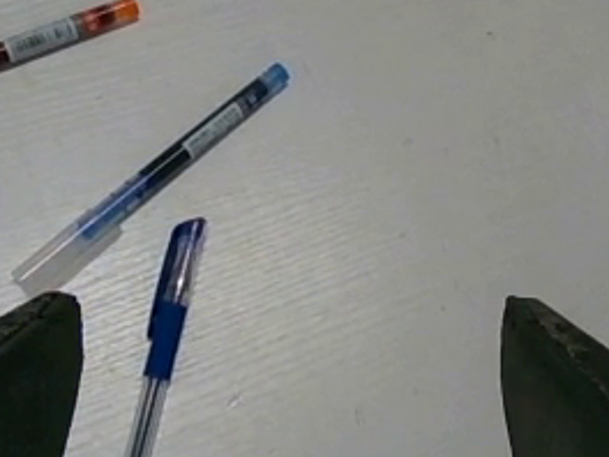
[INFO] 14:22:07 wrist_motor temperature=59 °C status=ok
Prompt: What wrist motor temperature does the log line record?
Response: 59 °C

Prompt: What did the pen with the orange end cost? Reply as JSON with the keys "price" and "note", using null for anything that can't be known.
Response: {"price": null, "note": "The photo can't show what the pen cost."}

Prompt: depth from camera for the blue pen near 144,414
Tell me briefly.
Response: It's roughly 34.1 centimeters from the lens.

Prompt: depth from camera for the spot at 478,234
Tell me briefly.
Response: It's about 38.9 centimeters away.

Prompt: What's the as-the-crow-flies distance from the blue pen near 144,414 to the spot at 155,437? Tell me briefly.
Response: approx 1.0 centimeters

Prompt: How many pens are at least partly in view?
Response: Three pens

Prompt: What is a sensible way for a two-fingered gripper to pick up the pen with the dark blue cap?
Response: Gently pinch across its barrel

